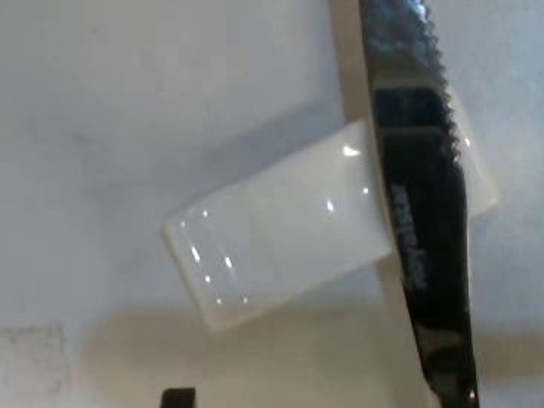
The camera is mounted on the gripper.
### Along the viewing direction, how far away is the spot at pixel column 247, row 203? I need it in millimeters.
209

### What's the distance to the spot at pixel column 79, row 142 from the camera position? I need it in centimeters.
23

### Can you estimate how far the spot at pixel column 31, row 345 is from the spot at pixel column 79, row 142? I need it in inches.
2

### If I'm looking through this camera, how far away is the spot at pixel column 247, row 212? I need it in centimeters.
21

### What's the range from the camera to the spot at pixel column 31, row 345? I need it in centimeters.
23

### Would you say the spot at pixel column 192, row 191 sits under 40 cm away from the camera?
yes

